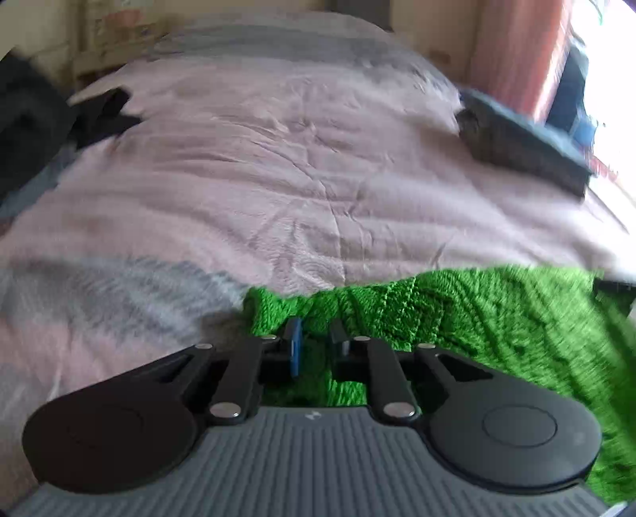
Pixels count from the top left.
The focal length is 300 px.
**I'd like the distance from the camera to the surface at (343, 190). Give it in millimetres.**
311 millimetres

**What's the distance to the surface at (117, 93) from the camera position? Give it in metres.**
0.365 metres

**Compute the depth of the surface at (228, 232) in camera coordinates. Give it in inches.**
8.7 inches

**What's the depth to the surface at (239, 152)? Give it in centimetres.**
33.6 centimetres

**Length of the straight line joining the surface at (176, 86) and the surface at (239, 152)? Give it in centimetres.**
42.0 centimetres

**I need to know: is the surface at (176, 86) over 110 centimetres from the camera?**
no

